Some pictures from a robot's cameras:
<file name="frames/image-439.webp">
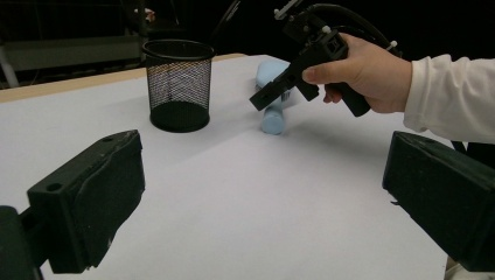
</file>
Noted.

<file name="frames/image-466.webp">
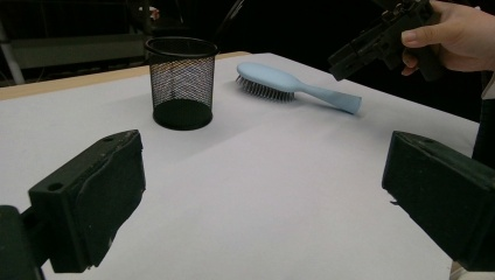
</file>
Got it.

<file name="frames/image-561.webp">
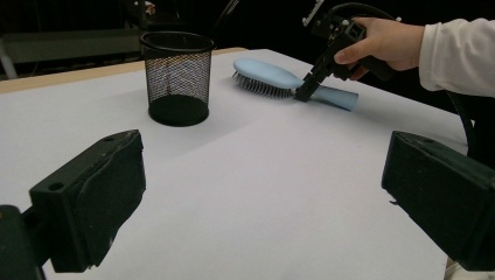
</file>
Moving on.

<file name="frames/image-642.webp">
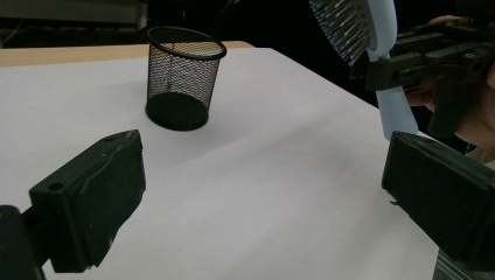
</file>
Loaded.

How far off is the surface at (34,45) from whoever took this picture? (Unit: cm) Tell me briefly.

Approximately 152.8cm.

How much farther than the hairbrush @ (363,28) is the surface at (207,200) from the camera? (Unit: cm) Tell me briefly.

Around 7.9cm deeper.

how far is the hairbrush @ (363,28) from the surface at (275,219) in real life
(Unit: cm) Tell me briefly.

Close to 18.2cm.

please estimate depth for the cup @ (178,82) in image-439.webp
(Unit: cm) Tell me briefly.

Close to 29.7cm.

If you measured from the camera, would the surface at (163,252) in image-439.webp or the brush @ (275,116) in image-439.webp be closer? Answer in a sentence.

That would be the surface at (163,252) in image-439.webp.

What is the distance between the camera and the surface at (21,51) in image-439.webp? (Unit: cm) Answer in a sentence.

I'd say 129.0cm.

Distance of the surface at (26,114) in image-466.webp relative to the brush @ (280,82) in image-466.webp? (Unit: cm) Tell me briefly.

Best guess: 36.1cm.

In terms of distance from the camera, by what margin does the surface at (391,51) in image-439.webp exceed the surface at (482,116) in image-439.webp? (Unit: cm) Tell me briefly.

Around 5.2cm deeper.

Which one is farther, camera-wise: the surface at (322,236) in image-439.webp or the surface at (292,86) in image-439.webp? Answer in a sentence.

I think the surface at (292,86) in image-439.webp.

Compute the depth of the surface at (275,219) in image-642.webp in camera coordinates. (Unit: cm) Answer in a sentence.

That's 25.2cm.

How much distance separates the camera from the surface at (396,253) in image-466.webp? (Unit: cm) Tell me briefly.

Somewhere near 21.7cm.

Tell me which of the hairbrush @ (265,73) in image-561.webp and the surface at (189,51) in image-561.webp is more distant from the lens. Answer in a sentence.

That would be the hairbrush @ (265,73) in image-561.webp.

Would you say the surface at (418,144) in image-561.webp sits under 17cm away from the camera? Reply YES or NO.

YES.

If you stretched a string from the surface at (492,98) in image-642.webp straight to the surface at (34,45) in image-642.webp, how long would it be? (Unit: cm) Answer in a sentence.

My estimate is 206.9cm.

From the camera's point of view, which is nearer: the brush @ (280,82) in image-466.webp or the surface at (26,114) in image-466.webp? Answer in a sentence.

The surface at (26,114) in image-466.webp sits closer.

